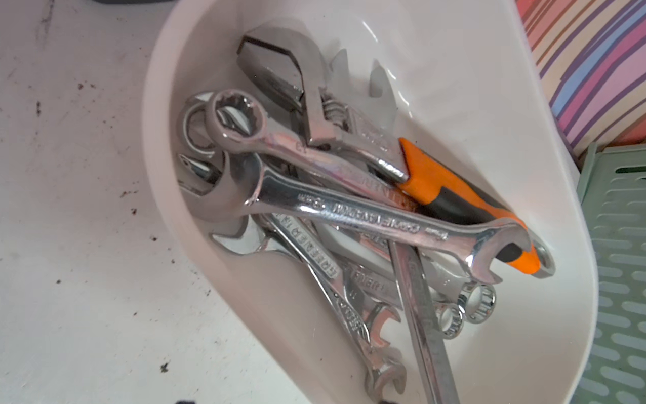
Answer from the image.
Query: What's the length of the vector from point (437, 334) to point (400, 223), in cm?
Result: Approximately 5.7 centimetres.
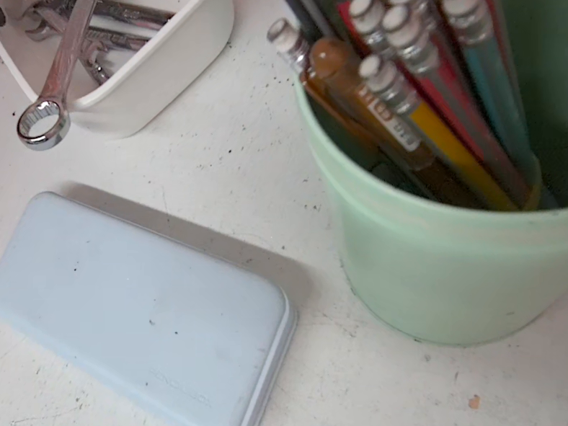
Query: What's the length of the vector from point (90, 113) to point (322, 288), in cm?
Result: Approximately 19.1 centimetres.
